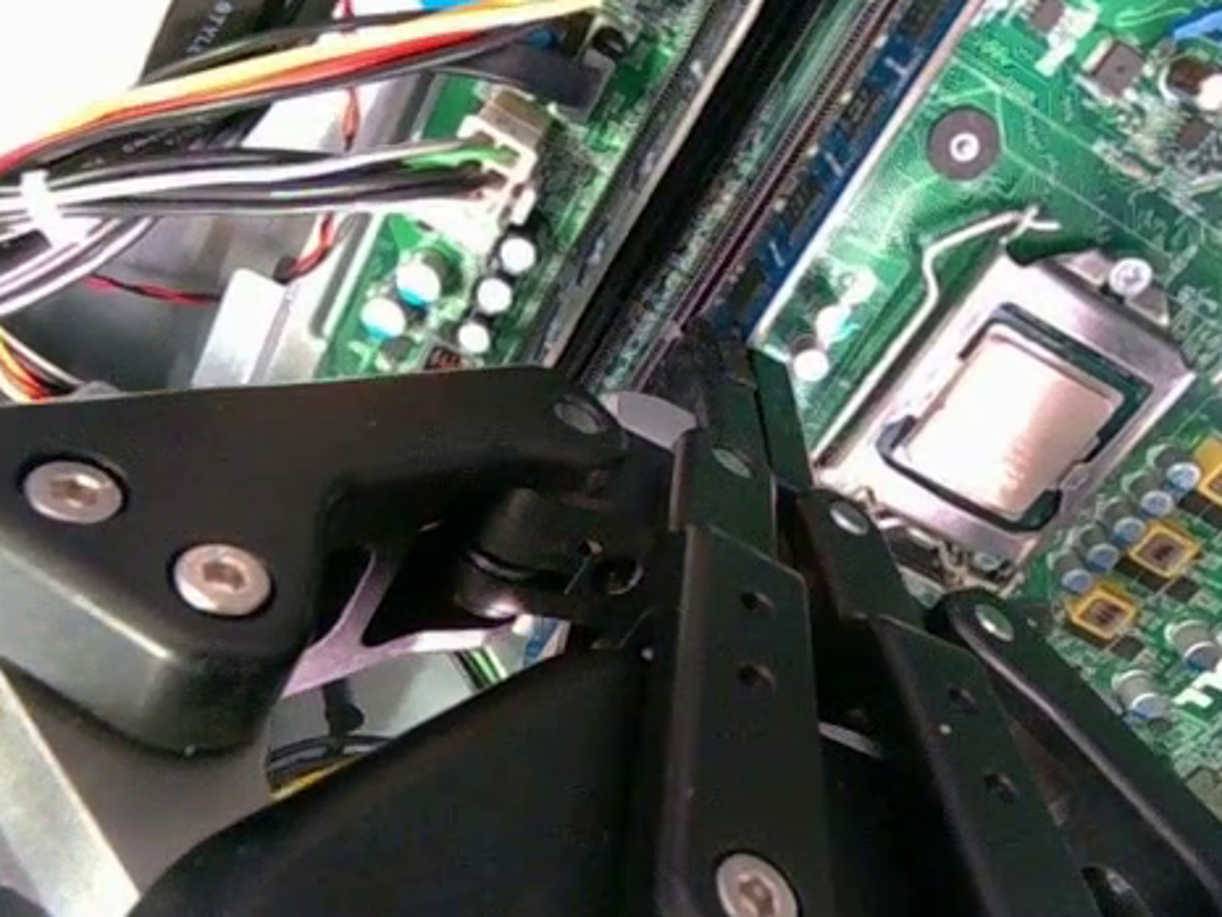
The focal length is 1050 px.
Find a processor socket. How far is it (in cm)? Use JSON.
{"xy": [1002, 416], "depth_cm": 19.4}
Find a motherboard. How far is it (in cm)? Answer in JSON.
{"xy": [1089, 193], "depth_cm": 17.7}
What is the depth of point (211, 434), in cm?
8.7
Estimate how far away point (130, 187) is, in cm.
12.9
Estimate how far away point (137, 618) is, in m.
0.069
